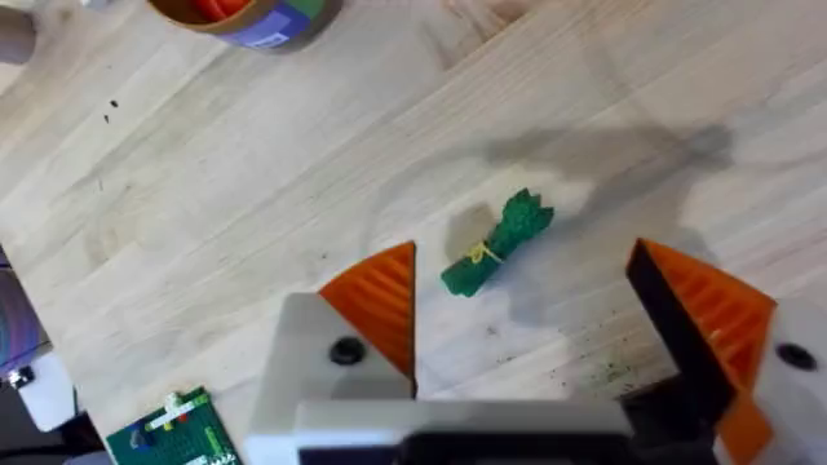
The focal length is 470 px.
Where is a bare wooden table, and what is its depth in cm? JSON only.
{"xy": [195, 194], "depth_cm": 46.4}
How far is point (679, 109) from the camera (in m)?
0.33
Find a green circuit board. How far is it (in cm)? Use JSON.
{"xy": [169, 430], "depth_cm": 50.3}
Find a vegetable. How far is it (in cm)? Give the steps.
Pixel: (498, 243)
Edges: (450, 290), (541, 199)
Size in the image = sqrt((541 - 450)^2 + (290 - 199)^2) = 129 px
Actual size ≈ 9.8 cm
Depth = focal length * actual size / size in the image = 470 * 9.8 / 129 = 35.7 cm
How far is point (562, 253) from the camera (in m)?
0.36
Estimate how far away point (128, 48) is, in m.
0.47
